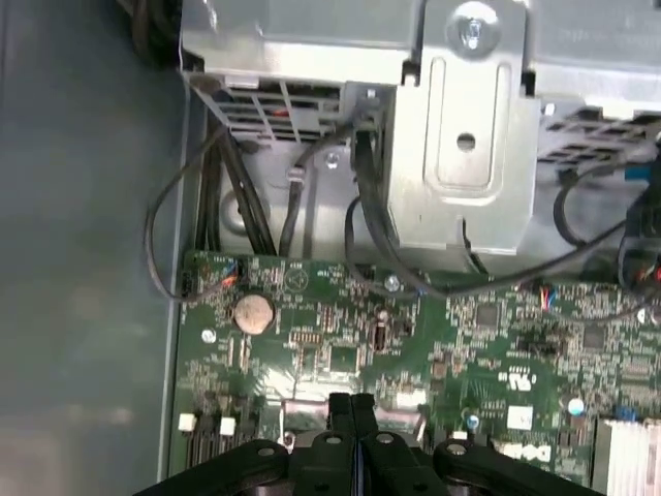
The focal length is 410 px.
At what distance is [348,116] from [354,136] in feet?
0.066

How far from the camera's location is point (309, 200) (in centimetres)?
23.1

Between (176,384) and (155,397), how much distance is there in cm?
1.7

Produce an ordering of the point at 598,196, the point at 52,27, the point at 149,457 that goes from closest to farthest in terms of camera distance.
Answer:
the point at 52,27 < the point at 149,457 < the point at 598,196

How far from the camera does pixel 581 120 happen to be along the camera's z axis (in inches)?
6.02

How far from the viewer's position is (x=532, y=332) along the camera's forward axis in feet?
0.708

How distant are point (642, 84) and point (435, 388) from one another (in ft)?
0.519

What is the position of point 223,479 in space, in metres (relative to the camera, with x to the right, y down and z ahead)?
(-0.024, 0.051, 0.092)

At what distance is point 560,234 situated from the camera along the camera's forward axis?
207mm

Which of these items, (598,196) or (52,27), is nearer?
(52,27)

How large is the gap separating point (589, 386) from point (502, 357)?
0.163ft

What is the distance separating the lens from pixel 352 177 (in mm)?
229

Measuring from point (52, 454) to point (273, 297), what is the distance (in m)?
0.115

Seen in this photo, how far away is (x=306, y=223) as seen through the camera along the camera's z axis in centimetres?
23.1

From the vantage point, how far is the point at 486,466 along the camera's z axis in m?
0.098

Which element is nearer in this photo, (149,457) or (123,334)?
(123,334)

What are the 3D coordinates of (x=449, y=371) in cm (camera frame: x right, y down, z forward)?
(6.4, 6.3, 21.6)

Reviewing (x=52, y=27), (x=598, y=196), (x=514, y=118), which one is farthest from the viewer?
(x=598, y=196)

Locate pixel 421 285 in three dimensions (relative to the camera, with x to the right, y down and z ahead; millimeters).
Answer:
(41, 14, 180)

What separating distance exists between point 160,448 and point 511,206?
20.1 cm

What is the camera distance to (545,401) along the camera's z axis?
216mm

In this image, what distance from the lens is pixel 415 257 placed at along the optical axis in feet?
0.746

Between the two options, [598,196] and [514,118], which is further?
[598,196]
